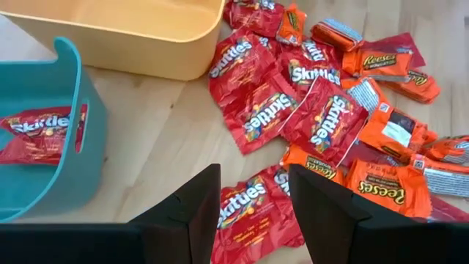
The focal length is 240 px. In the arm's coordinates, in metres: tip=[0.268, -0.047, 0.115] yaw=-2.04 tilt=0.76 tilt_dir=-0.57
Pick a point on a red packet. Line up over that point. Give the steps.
Red packet: at (249, 209)
Going straight down, the gripper lands at: (237, 205)
Gap right in the picture ≈ 0.010 m
Gap up in the picture ≈ -0.004 m
Picture right, in the arm's axes = (cos(yaw), sin(yaw)) = (cos(-2.04), sin(-2.04)) = (-0.452, -0.892)
Picture up, in the arm's axes = (-sin(yaw), cos(yaw)) = (0.892, -0.452)
Move = gap right × picture right + gap up × picture up = 0.010 × (-0.452, -0.892) + (-0.004) × (0.892, -0.452) = (-0.008, -0.007) m
Goal = tip + move = (0.268, -0.047) + (-0.008, -0.007) = (0.260, -0.054) m
Distance to move = √((-0.008)² + (-0.007)²) = 0.011 m
Lined up already (within 0.02 m)? 0.011 < 0.02, so yes
